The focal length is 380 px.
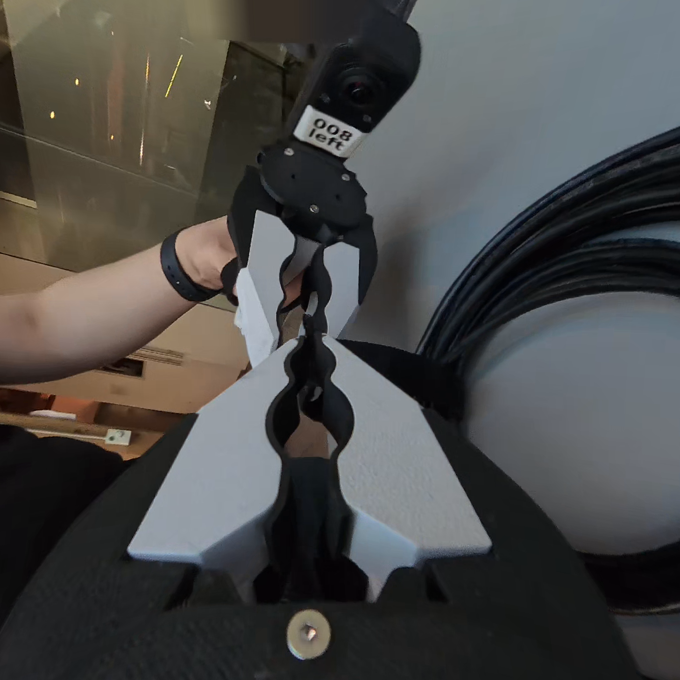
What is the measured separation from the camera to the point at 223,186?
12.706ft

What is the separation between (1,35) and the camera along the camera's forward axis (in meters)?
3.563

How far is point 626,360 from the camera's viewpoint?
150 millimetres

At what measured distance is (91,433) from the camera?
2030 millimetres

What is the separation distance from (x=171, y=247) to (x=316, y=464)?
0.791ft

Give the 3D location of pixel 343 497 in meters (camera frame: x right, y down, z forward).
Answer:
(0.000, 0.031, 0.071)

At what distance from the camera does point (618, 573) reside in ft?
0.422

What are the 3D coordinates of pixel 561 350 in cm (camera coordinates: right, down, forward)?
(9.7, 0.6, 17.5)

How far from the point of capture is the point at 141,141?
7.045ft

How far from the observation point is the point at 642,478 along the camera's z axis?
13.5cm

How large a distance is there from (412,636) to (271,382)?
70 mm

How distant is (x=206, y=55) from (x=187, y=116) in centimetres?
30.3

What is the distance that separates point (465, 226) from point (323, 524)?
25.3cm

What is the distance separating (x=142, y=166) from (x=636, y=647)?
8.921 ft

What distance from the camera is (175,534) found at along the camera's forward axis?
0.203 feet

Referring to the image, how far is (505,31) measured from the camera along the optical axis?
10.55 inches

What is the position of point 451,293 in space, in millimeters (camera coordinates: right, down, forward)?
(59, -24, 210)

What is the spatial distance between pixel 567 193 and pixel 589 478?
120 millimetres
